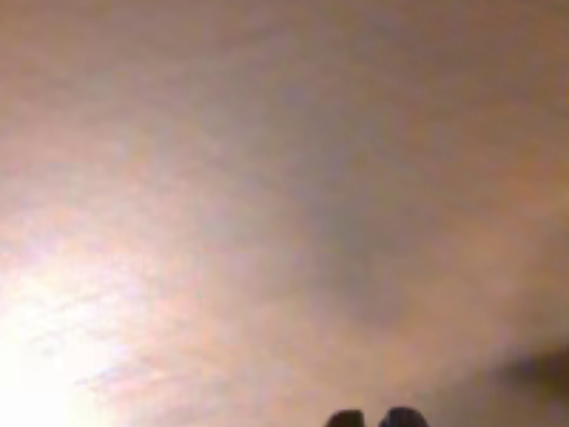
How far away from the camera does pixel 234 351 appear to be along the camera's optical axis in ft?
0.422

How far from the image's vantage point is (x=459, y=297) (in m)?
0.112

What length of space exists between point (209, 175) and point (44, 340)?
0.133 ft

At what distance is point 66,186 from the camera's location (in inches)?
5.19

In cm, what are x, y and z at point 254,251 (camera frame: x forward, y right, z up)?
(12.2, -0.4, -0.5)

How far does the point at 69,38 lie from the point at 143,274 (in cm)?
3.3

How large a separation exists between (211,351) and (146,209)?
21mm

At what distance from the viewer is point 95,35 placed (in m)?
0.122

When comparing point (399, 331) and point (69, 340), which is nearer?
point (399, 331)

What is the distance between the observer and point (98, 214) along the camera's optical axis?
131 mm

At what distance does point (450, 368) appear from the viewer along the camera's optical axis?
11.5cm

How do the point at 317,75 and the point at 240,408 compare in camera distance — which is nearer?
the point at 317,75

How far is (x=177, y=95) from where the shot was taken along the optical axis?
0.120 m

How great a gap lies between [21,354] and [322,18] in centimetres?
7.2

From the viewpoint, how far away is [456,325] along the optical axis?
0.371ft

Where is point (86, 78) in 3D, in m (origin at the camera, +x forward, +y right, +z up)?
(0.125, -0.026, 0.018)

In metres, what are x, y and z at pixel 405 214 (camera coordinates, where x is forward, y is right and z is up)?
(0.111, 0.015, 0.000)

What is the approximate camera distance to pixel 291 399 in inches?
5.00

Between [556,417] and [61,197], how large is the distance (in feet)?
0.238

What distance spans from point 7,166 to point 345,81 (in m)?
0.054

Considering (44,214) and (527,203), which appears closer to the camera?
(527,203)
